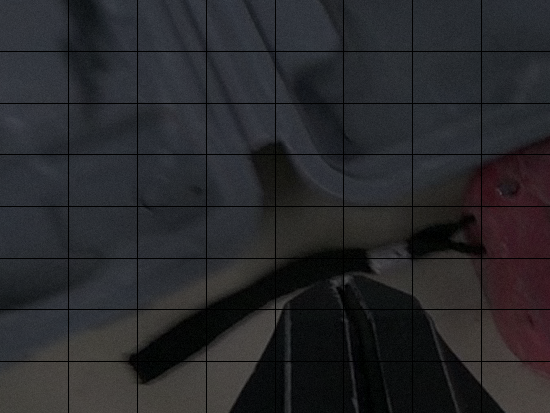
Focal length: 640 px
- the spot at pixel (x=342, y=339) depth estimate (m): 0.074
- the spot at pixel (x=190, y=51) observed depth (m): 0.131
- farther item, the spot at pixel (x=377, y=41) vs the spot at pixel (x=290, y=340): spot at pixel (x=377, y=41)
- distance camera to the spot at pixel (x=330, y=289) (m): 0.091
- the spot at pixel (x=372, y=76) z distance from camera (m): 0.143
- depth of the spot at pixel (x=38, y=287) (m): 0.124
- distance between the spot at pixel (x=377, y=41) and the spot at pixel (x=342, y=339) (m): 0.090
